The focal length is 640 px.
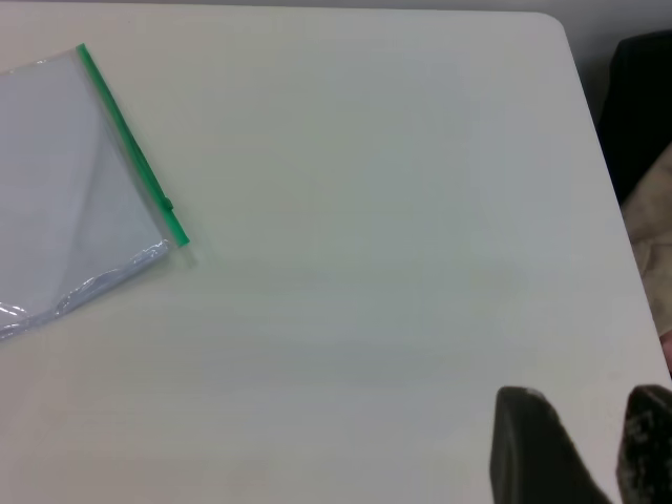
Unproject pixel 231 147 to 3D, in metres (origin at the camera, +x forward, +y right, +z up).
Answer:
(0.640, -0.099, 0.110)

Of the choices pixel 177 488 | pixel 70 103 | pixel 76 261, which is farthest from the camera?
pixel 70 103

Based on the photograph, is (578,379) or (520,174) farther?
(520,174)

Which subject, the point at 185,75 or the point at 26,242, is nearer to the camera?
the point at 26,242

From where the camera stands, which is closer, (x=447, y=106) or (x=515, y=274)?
(x=515, y=274)

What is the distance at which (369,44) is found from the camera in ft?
2.40

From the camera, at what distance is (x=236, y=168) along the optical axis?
62.5 centimetres

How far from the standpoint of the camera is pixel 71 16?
745 millimetres

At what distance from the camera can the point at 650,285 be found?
2.359 ft

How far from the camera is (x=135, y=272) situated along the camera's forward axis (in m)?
0.56

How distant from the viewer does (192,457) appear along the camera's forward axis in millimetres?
474

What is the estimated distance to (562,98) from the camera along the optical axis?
69.0 centimetres

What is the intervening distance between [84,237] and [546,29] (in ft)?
1.85

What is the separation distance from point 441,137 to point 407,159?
47mm

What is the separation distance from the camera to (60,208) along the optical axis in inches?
23.26

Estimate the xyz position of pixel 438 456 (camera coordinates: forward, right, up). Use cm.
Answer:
(47.9, 8.1, -14.8)

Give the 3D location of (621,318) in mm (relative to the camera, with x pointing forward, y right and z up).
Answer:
(544, 245, -52)

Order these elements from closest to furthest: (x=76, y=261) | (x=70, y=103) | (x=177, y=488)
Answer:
1. (x=177, y=488)
2. (x=76, y=261)
3. (x=70, y=103)

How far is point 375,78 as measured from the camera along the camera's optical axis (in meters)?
0.70

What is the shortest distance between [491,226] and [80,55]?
0.48 metres

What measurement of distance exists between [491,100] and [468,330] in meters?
0.28

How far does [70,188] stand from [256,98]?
209 mm

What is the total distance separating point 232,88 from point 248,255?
215 millimetres
